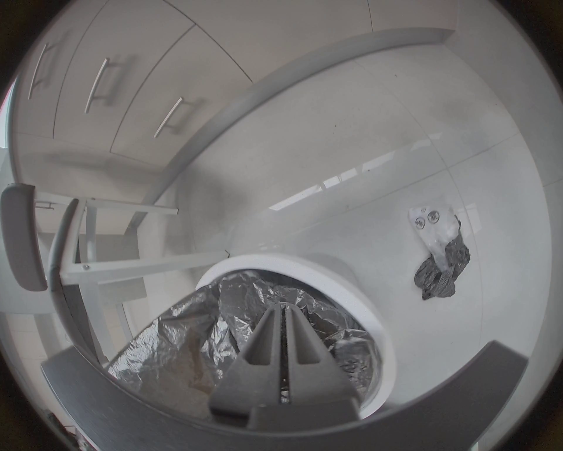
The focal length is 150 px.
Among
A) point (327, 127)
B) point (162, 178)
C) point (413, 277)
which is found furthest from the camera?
point (162, 178)

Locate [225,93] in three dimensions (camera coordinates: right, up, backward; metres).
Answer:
(-0.155, 0.362, -0.319)

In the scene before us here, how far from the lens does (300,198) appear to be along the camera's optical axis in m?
0.36

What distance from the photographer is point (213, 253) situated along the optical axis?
40.8 centimetres

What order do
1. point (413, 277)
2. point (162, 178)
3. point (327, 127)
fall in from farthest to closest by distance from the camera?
1. point (162, 178)
2. point (327, 127)
3. point (413, 277)

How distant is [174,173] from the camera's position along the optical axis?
1.922 feet

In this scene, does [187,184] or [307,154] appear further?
[187,184]

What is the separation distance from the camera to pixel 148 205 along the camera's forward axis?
1.570 ft

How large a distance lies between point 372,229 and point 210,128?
0.60 m

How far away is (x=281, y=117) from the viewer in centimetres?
40.1

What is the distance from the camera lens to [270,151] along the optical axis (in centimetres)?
40.8

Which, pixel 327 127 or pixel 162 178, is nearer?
pixel 327 127

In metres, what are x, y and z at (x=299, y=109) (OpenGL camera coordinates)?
(0.054, 0.339, -0.377)

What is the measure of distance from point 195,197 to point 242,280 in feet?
1.81

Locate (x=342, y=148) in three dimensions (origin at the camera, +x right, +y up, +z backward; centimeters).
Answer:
(14.7, 18.6, -32.5)

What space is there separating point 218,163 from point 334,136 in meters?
0.39

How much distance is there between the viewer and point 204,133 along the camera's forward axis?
0.46m

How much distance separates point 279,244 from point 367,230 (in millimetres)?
209

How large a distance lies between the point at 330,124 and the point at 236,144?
308mm

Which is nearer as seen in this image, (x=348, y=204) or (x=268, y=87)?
(x=348, y=204)

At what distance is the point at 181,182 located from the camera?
0.60 metres

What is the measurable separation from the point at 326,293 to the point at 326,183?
293mm

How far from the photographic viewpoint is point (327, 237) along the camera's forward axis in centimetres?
33.4
